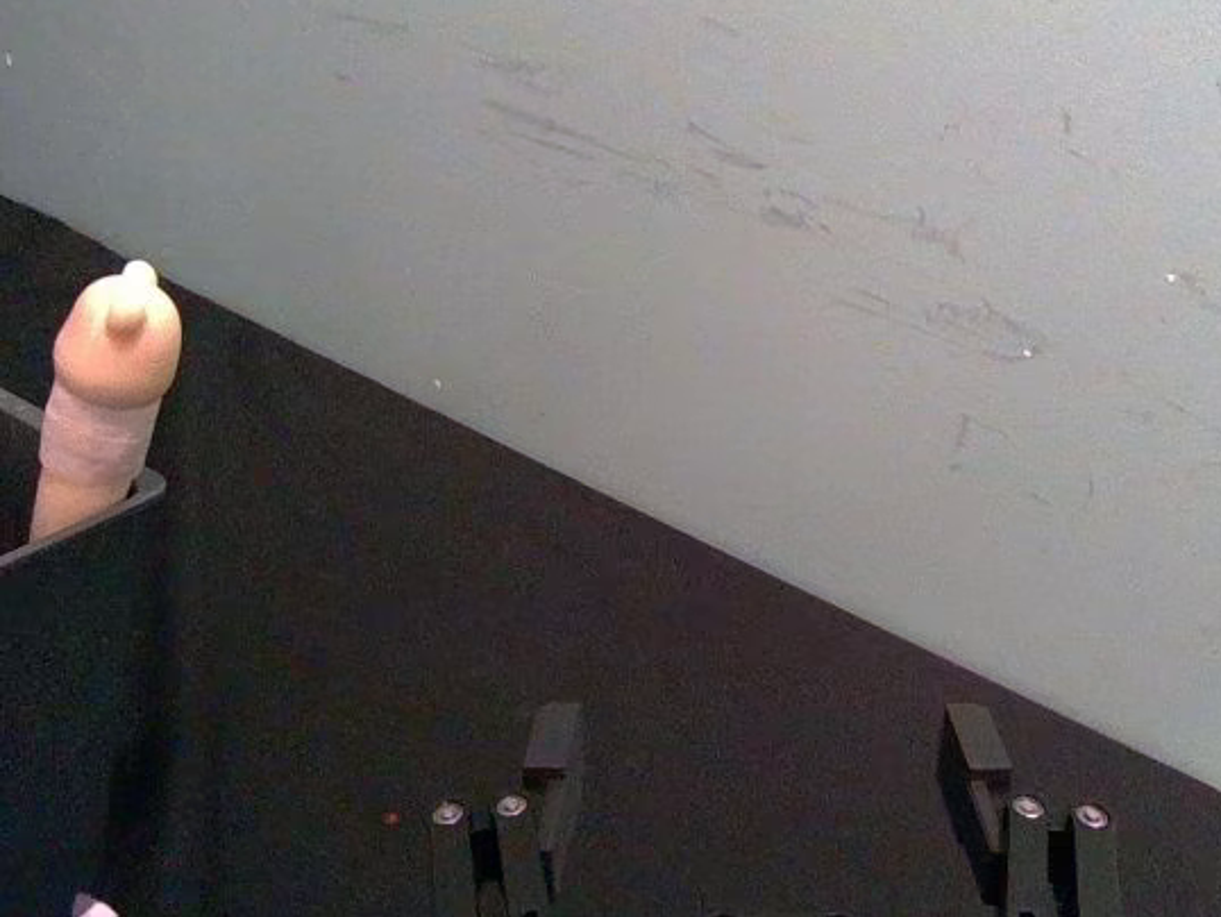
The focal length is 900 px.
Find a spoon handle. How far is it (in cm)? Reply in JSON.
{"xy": [107, 396], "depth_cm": 14.3}
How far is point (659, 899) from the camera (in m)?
0.280
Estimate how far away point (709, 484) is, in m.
0.452
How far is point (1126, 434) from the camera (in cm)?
38.4
